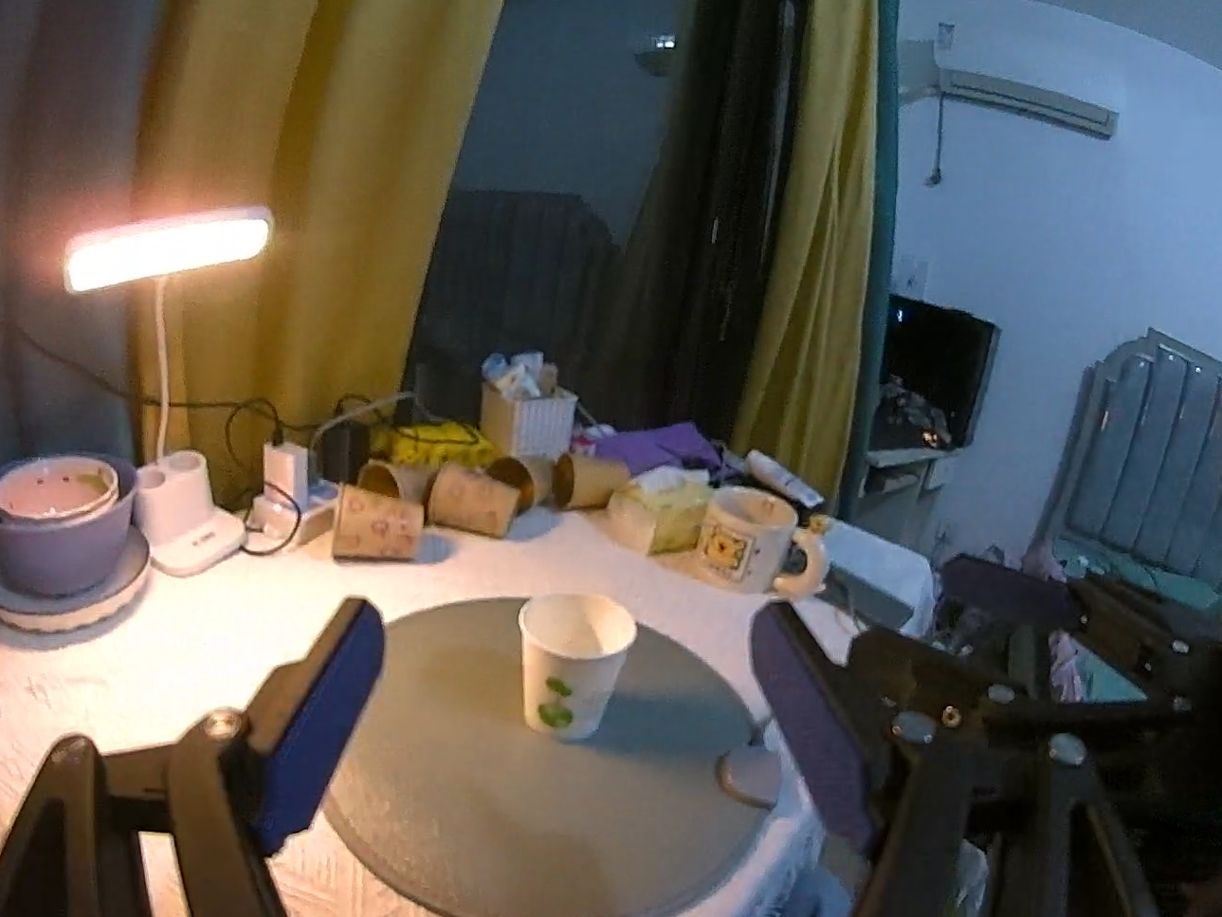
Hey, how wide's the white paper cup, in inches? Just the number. 2.4
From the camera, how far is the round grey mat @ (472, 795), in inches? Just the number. 11.5
